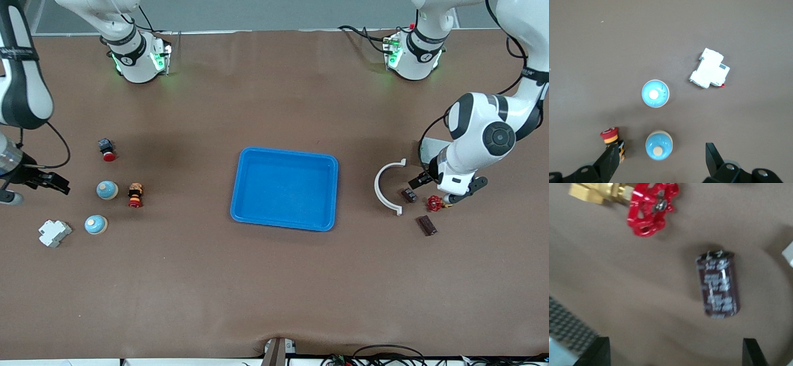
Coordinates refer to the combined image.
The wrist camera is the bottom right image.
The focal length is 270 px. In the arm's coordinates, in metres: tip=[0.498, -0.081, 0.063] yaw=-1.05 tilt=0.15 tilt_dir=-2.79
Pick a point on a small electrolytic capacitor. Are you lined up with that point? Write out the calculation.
Small electrolytic capacitor: at (717, 283)
Going straight down, the gripper lands at: (682, 307)
Offset right in the picture: about 0.029 m
Offset up in the picture: about 0.030 m
Picture right, in the arm's axes = (cos(yaw), sin(yaw)) = (cos(-1.05), sin(-1.05)) = (0.498, -0.867)
Picture up, in the arm's axes = (-sin(yaw), cos(yaw)) = (0.867, 0.498)
Move = offset right * picture right + offset up * picture up = 0.029 * (0.498, -0.867) + 0.030 * (0.867, 0.498) = (0.040, -0.010) m
Goal = tip + move = (0.498, -0.081) + (0.040, -0.010) = (0.538, -0.091) m
Length of the move = sqrt(0.040^2 + (-0.010)^2) = 0.041 m
Lined up (within 0.02 m)? 0.041 >= 0.02, so no
